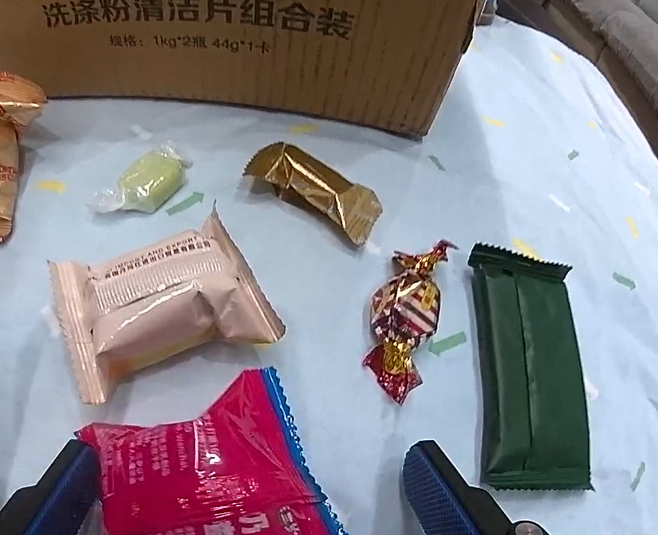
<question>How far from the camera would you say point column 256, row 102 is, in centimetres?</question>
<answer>18.6</answer>
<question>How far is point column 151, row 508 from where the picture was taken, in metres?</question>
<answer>0.074</answer>
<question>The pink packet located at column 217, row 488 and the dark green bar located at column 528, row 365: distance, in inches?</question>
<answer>4.4</answer>
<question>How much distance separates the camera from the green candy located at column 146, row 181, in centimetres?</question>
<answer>14.8</answer>
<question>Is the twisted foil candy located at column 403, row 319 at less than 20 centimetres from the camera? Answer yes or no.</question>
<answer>Yes</answer>
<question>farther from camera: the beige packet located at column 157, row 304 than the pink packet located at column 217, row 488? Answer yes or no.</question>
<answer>Yes</answer>
